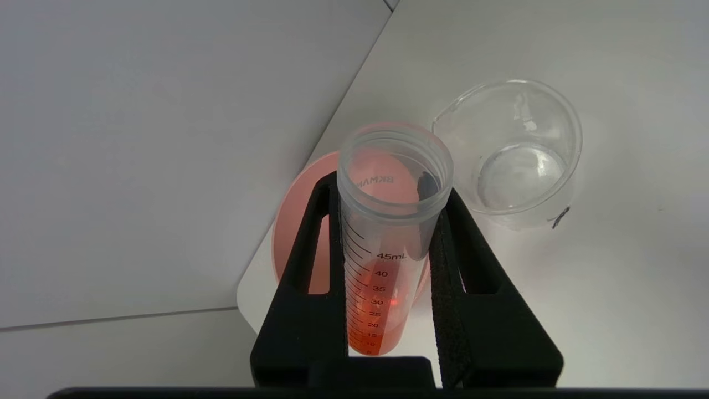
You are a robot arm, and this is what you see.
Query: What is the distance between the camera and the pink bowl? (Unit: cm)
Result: About 32.9 cm.
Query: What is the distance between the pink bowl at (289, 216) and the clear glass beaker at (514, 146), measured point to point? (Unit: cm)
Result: Somewhere around 20.6 cm.
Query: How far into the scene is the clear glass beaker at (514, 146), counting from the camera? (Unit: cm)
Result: About 30.0 cm from the camera.
